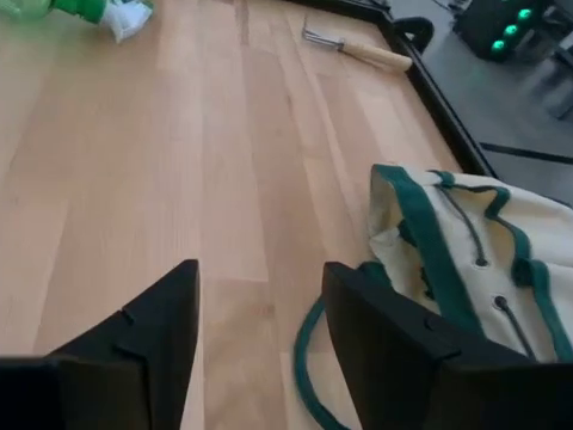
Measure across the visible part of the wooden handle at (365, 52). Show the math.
Real size ≈ 9.6 cm
Edges: (342, 45), (410, 65)
Size in pixels = √((410 − 342)² + (65 − 45)²) = 71 px
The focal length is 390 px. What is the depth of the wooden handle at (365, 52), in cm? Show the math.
Depth = focal length × real size ÷ size in pixels = 390 × 9.6 ÷ 71 = 52.7 cm
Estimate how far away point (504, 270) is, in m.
0.228
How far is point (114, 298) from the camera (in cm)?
23.8
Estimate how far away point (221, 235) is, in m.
0.287
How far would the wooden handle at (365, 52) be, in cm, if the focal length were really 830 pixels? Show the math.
Depth = focal length × real size ÷ size in pixels = 830 × 9.6 ÷ 71 = 112.2 cm
